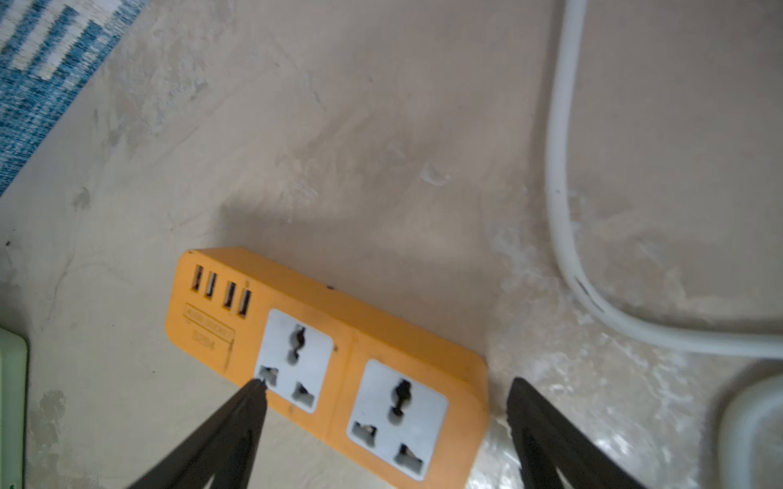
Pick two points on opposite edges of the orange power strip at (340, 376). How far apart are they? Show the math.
Physical size ≈ 16.2 cm
Edges: (170, 300), (482, 441)
Size in pixels = sqrt((482 - 170)^2 + (441 - 300)^2) = 342 px
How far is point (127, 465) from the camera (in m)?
0.21
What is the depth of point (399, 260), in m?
0.14
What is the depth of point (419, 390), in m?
0.11
